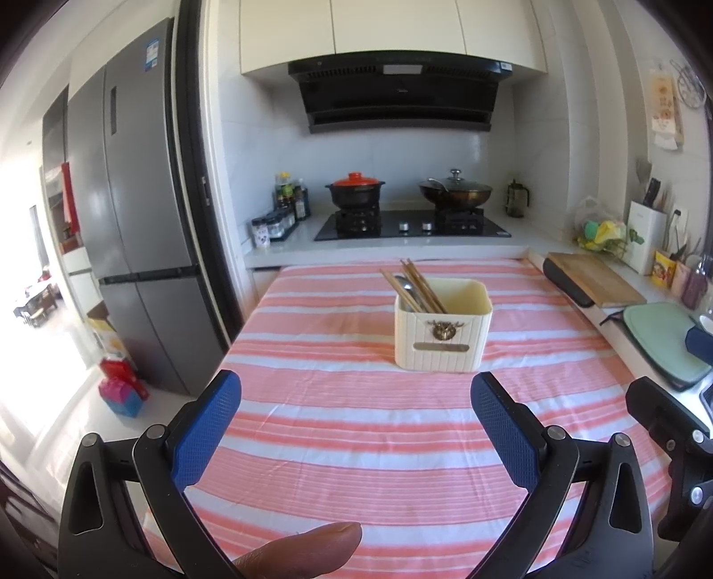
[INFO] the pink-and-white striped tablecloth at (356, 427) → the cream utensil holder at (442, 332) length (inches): 7.8
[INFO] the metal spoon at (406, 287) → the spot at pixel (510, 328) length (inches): 10.4
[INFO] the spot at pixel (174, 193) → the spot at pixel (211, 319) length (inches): 20.3
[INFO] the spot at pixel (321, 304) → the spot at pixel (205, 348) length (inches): 29.1
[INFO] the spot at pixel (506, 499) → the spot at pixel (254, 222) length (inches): 40.5
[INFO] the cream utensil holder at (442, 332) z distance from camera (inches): 16.4
